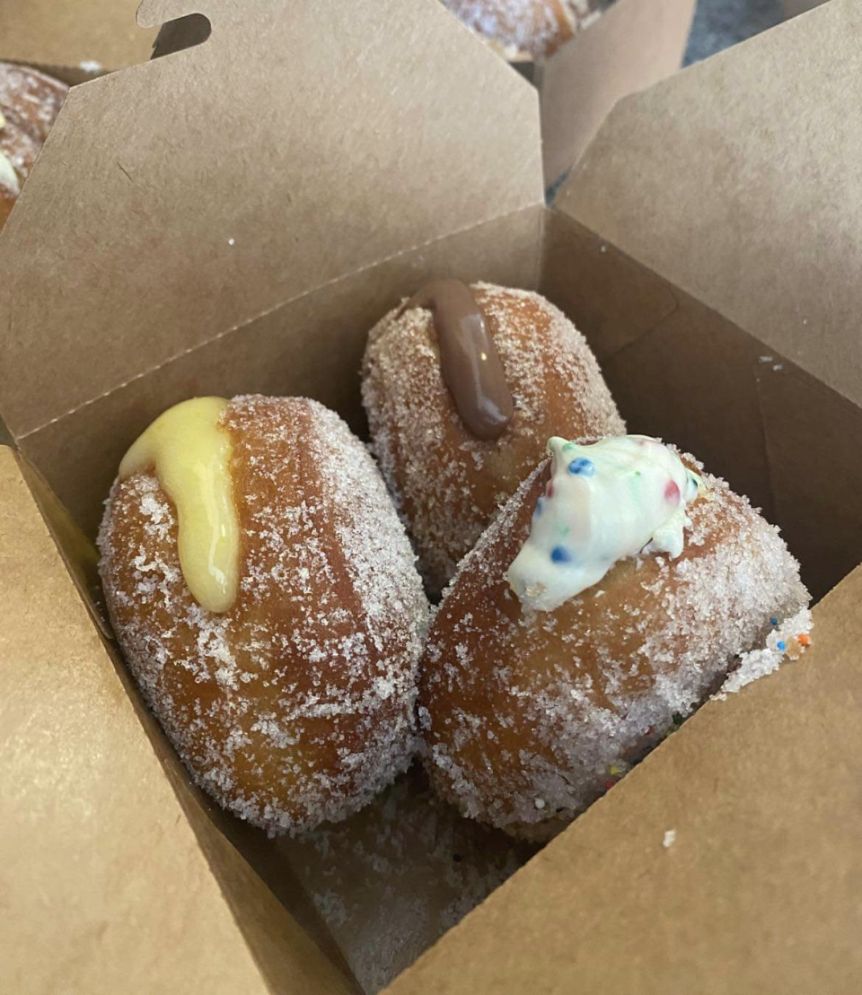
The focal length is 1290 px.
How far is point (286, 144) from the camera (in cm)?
27.0
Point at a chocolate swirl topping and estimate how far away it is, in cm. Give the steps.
Location: (468, 357)
Opposite edges: (438, 280), (497, 437)
Apparent size = √((497 − 438)² + (437 − 280)²) = 168 px
Real size ≈ 3.6 cm
Depth = focal length × real size / apparent size = 1290 × 3.6 / 168 = 27.6 cm
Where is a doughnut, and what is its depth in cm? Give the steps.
Location: (266, 605)
Opposite edges: (209, 399), (326, 820)
Apparent size = √((326 − 209)² + (820 − 399)²) = 437 px
Real size ≈ 8.4 cm
Depth = focal length × real size / apparent size = 1290 × 8.4 / 437 = 24.8 cm
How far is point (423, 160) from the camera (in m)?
0.288
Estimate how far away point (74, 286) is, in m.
0.255
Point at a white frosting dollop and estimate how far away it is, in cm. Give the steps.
Location: (601, 516)
Opposite edges: (513, 589), (674, 454)
Apparent size = √((674 − 513)² + (589 − 454)²) = 210 px
Real size ≈ 3.6 cm
Depth = focal length × real size / apparent size = 1290 × 3.6 / 210 = 22.1 cm
